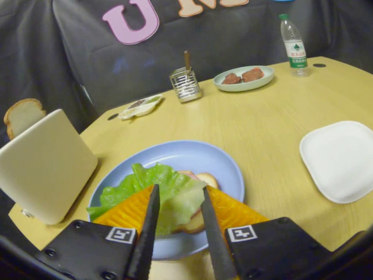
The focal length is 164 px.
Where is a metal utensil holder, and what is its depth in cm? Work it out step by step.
Pixel: (185, 84)
Endpoints: (173, 88), (196, 80)
Span in the image = sqrt((196 - 173)^2 + (88 - 80)^2) = 24 px
Physical span: about 8.1 cm
Distance = focal length * physical span / span in the image = 164 * 8.1 / 24 = 55.3 cm
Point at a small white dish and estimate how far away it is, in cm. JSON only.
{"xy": [141, 106], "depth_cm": 61.6}
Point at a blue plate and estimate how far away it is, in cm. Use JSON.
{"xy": [218, 162], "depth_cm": 21.0}
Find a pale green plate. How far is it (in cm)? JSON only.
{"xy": [243, 78], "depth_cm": 49.9}
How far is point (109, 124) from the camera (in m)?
0.613
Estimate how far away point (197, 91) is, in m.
0.518
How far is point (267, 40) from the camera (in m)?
0.646
